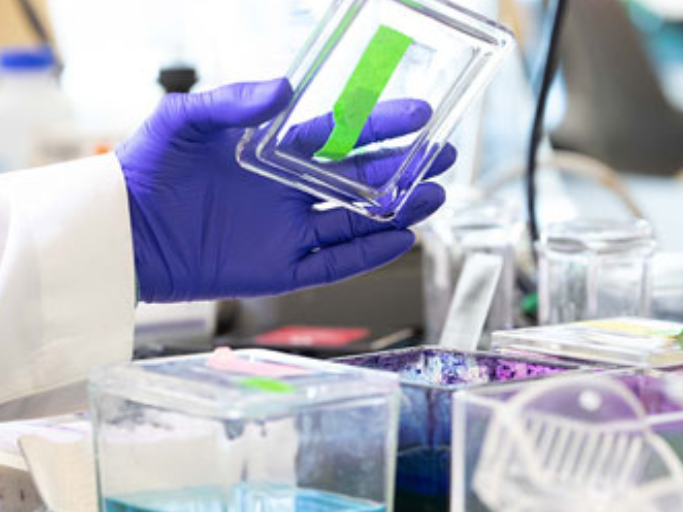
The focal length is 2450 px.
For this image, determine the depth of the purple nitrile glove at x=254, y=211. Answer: Approximately 1.349 metres.
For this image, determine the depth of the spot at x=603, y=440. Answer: Approximately 0.974 metres.
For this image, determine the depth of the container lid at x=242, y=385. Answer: Approximately 1.051 metres.
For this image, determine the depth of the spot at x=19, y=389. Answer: Approximately 1.286 metres.
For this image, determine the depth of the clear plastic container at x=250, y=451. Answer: Approximately 1.035 metres.
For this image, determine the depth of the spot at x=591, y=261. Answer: Approximately 1.480 metres.
